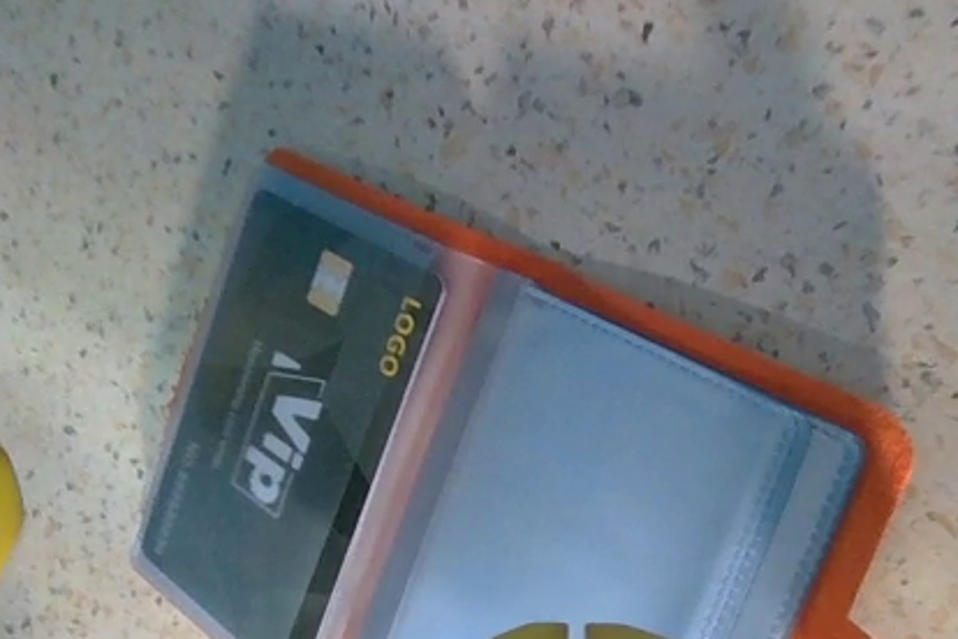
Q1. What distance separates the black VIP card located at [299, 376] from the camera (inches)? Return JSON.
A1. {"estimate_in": 7.0}

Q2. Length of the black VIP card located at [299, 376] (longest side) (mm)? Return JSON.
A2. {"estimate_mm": 89}

